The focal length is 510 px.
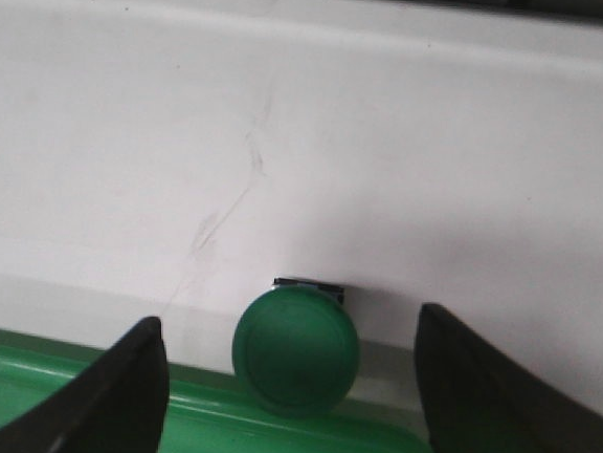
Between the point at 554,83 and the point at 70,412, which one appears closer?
the point at 70,412

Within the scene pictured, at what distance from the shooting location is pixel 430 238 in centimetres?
23.4

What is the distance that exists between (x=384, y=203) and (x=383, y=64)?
66 millimetres

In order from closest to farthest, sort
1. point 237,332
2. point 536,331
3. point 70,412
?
point 70,412, point 237,332, point 536,331

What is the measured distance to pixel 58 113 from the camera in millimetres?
245

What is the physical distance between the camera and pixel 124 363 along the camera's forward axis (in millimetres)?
91

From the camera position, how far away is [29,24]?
0.250m

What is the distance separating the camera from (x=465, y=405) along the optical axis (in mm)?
90

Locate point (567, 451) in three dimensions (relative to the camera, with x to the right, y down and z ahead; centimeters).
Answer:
(3.2, 2.7, 6.4)

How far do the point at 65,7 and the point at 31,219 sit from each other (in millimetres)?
106

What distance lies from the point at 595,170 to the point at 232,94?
0.167 meters

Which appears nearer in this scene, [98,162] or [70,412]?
[70,412]

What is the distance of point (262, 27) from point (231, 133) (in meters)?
0.054

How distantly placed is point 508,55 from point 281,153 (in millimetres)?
114

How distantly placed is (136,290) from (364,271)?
0.104m

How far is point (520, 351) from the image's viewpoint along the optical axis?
8.98 inches

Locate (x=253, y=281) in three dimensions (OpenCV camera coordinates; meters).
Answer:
(-0.022, 0.025, 0.234)

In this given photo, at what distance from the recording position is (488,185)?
235mm

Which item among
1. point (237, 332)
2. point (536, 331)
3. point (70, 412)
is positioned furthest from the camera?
point (536, 331)

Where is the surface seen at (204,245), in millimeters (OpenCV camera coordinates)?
(-45, 9, 236)

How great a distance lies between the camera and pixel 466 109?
0.781ft

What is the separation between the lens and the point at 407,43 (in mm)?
241

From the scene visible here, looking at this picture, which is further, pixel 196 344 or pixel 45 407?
pixel 196 344
